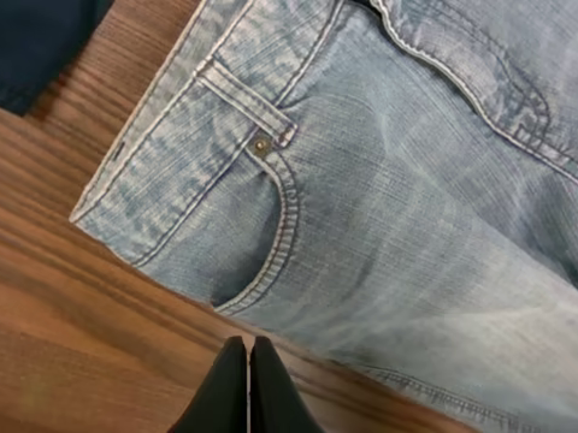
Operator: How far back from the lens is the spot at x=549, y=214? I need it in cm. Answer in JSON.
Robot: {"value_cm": 26.6}
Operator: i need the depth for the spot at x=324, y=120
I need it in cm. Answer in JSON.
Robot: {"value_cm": 18.5}
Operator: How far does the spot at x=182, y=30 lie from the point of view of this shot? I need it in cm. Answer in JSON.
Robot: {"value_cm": 18.4}
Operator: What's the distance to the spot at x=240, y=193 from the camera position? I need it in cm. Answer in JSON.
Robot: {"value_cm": 18.1}
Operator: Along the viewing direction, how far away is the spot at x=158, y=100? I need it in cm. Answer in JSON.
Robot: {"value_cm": 17.0}
